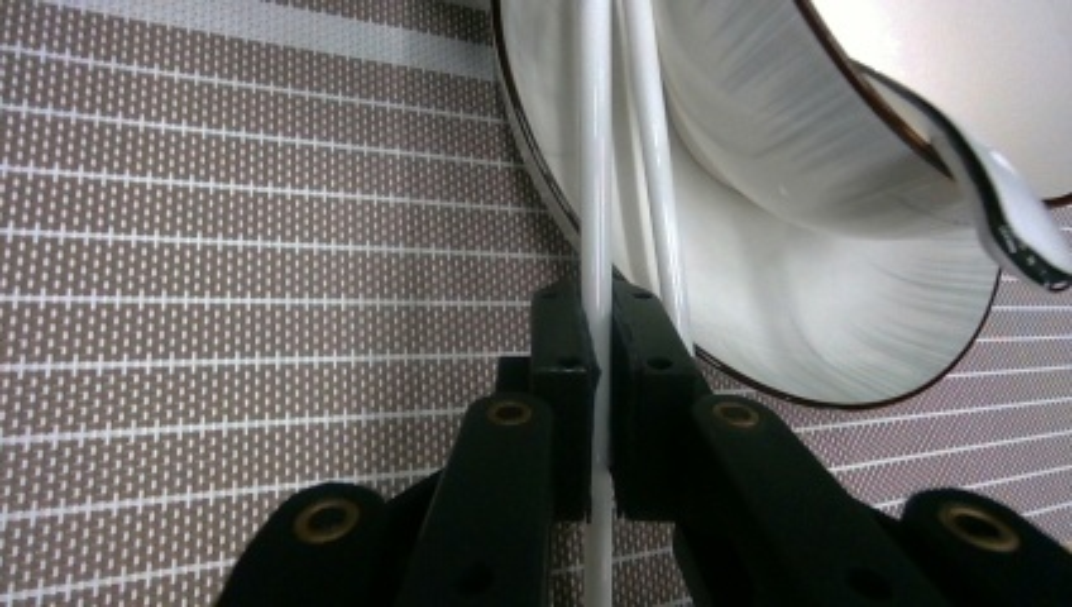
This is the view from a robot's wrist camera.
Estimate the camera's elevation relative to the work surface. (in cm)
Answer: 12.6 centimetres
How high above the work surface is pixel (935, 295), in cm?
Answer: 2.3 centimetres
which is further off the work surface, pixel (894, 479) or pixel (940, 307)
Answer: pixel (940, 307)
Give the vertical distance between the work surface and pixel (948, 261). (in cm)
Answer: 2.4 centimetres
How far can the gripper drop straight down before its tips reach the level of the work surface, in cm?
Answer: 2.7 centimetres
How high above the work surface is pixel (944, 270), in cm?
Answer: 2.3 centimetres
